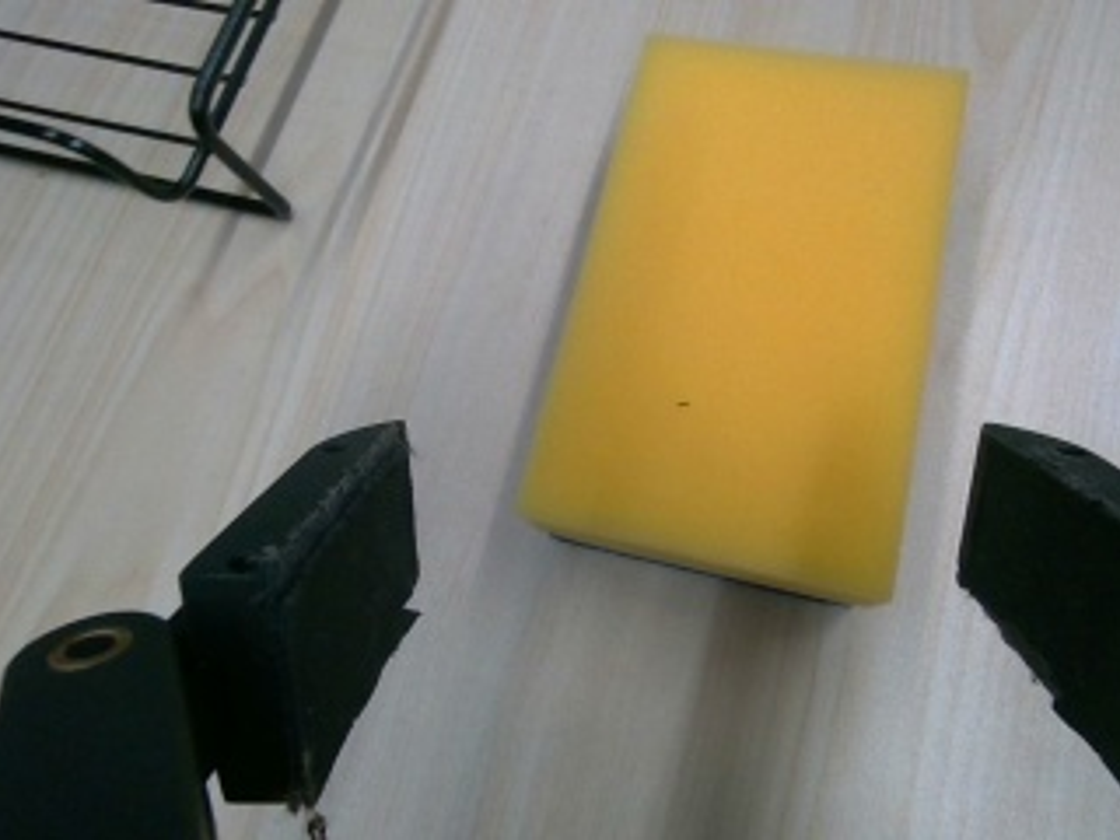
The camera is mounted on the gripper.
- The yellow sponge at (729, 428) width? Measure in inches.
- 2.6 inches
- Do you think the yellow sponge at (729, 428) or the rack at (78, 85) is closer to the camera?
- the yellow sponge
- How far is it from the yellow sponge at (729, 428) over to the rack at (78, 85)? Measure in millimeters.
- 224 millimeters
